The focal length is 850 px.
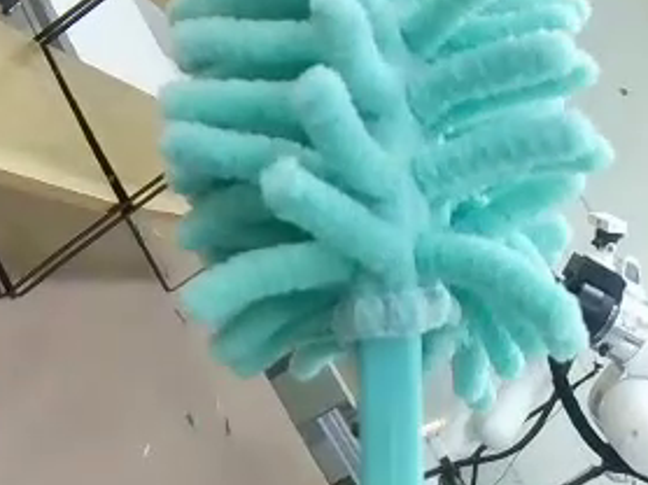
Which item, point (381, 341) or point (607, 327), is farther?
point (607, 327)

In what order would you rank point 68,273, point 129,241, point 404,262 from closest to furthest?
1. point 404,262
2. point 68,273
3. point 129,241

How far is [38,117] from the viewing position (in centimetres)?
69.8

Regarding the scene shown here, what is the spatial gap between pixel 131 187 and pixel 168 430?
1.008 ft

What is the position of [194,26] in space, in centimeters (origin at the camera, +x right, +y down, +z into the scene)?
(-1.9, -3.2, 12.3)

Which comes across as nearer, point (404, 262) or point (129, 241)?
point (404, 262)

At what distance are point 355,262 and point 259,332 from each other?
19mm

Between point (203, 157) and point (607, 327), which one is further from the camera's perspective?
point (607, 327)

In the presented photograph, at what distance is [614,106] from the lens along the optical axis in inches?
138.73

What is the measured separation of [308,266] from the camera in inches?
4.78

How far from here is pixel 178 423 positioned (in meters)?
0.98

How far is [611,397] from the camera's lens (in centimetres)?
95.4

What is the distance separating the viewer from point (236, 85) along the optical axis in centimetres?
12.1

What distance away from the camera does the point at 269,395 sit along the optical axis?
4.381 feet

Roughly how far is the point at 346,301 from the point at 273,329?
0.01 metres

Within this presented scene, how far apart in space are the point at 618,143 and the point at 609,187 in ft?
0.66

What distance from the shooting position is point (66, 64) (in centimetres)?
84.3

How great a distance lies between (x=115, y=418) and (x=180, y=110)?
787 mm

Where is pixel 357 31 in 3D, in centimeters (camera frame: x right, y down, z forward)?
(0.4, -3.0, 11.6)

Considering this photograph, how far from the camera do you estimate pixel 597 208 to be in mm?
3525

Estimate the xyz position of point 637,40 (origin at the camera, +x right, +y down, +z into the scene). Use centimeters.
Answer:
(136.4, -91.7, 349.8)

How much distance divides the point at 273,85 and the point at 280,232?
22mm

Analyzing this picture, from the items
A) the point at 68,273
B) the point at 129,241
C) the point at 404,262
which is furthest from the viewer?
the point at 129,241
